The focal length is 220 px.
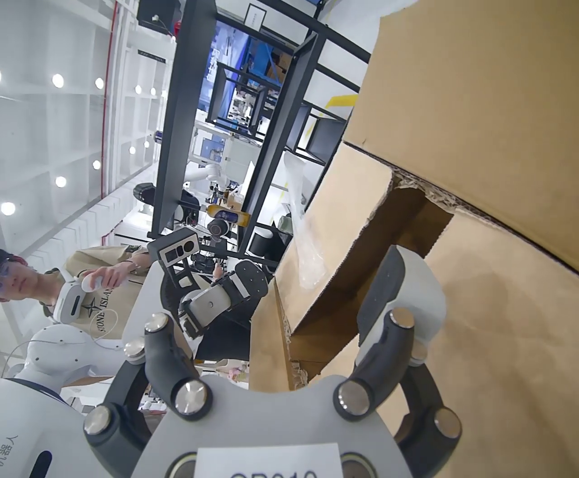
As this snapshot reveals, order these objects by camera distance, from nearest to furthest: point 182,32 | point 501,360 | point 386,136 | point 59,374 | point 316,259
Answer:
point 501,360 < point 386,136 < point 316,259 < point 59,374 < point 182,32

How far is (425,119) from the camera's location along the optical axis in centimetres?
14.3

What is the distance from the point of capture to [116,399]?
6.5 centimetres

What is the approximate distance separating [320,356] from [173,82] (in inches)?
29.15

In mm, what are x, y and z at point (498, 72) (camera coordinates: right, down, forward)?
(106, -82, 98)

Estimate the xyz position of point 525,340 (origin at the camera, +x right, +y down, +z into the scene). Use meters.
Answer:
(0.090, 0.040, 0.076)

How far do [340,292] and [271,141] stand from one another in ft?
2.339

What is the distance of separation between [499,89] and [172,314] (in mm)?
186

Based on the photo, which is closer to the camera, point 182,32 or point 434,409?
point 434,409

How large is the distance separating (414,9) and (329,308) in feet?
1.166

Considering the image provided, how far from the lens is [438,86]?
13.4 cm

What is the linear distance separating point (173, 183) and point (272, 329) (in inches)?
27.74

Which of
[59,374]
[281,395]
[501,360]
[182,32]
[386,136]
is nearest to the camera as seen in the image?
[281,395]

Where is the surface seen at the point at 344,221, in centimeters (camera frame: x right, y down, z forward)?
(5.7, -1.3, 22.2)

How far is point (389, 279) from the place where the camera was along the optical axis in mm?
85

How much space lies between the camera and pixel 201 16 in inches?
22.68

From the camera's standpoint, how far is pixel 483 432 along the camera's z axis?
3.16 inches

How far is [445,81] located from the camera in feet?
0.422

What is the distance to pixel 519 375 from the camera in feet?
0.249

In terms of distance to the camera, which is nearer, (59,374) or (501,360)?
(501,360)

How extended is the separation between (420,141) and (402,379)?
144 millimetres

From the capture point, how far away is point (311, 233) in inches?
10.98

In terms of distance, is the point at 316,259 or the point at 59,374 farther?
the point at 59,374
